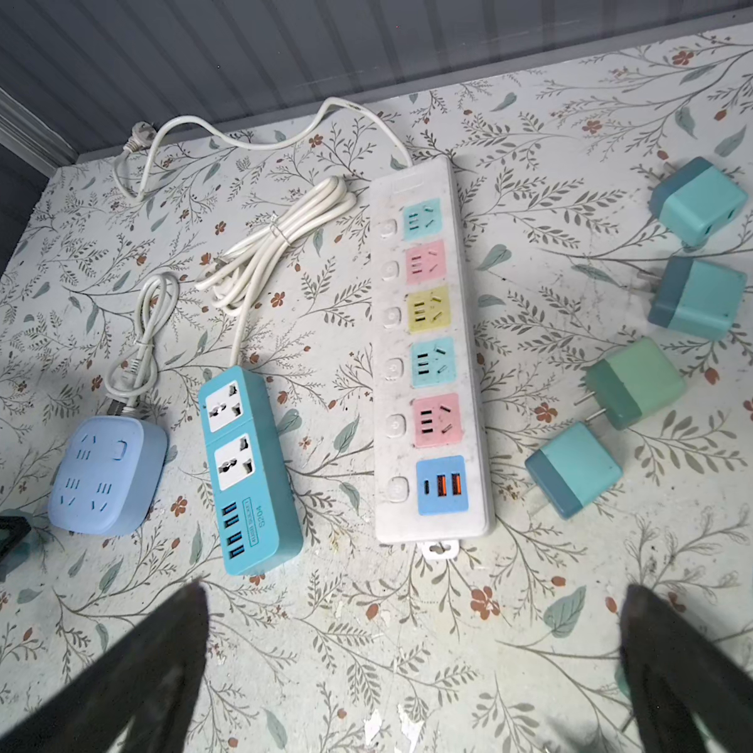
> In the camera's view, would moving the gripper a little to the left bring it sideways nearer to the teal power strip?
yes
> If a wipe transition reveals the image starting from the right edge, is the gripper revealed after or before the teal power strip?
before
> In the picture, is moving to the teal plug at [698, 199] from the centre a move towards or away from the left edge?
away from
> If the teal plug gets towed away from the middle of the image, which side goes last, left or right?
left
